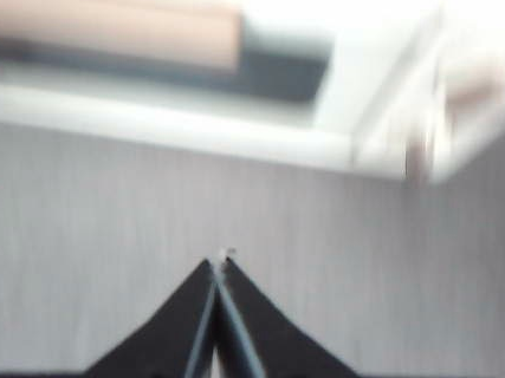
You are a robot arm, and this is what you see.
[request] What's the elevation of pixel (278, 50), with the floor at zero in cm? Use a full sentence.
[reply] Pixel (278, 50) is 14.4 cm above the floor.
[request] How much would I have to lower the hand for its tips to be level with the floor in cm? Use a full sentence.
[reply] The tool tip's height over the floor is 24.8 cm.
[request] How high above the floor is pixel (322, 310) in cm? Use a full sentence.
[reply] Relative to the floor, the height of pixel (322, 310) is 0.0 cm.
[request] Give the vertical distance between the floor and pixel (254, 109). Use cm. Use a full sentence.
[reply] Pixel (254, 109) is 7.0 cm above the floor.
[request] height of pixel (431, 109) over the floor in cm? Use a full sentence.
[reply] Relative to the floor, the height of pixel (431, 109) is 11.5 cm.
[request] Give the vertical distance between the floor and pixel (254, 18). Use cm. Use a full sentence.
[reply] Pixel (254, 18) is 17.1 cm above the floor.
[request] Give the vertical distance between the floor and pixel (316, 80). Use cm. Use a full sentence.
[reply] Measured up from the floor, pixel (316, 80) is at 12.2 cm.
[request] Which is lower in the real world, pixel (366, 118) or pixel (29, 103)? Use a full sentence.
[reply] Of pixel (366, 118) and pixel (29, 103), pixel (29, 103) is lower.
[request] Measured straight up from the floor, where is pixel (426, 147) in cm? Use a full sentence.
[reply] Relative to the floor, the height of pixel (426, 147) is 7.5 cm.
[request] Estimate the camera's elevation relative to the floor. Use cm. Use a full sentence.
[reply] The camera is 38.3 cm above the floor.
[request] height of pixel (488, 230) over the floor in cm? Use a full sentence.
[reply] Pixel (488, 230) is 0.0 cm above the floor.
